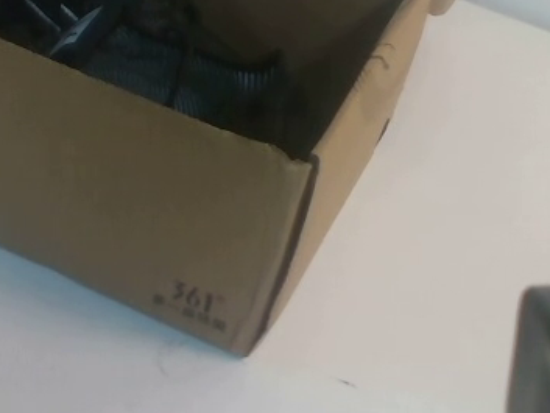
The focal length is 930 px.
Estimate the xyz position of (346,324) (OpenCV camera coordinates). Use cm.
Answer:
(3.6, 6.0, 48.2)

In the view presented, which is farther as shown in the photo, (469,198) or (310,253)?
(469,198)

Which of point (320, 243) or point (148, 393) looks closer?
point (148, 393)

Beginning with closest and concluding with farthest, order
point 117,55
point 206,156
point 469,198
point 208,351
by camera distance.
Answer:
1. point 206,156
2. point 208,351
3. point 117,55
4. point 469,198

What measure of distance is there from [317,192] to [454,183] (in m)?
0.233

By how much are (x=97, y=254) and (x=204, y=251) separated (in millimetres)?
59

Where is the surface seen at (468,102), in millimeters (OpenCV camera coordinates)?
(137, -75, 675)

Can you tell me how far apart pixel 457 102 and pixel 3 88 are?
1.207ft

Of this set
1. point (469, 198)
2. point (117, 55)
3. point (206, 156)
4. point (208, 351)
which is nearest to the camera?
point (206, 156)

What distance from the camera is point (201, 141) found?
380mm

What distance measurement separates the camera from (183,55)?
1.680 feet

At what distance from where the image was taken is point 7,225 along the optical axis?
0.451m

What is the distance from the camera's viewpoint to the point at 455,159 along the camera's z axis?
0.617 m

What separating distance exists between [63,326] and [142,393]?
0.051 meters

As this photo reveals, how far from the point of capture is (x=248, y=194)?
386 mm

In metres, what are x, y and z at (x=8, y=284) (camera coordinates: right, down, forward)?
(-0.128, 0.037, 0.445)

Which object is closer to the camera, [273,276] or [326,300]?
[273,276]

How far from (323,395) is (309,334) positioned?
37 mm

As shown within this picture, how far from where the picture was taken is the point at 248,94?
0.519 metres

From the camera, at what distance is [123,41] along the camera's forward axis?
511mm

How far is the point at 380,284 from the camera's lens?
51.0 cm

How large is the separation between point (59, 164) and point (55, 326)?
77 mm

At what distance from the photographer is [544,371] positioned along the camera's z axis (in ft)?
0.322
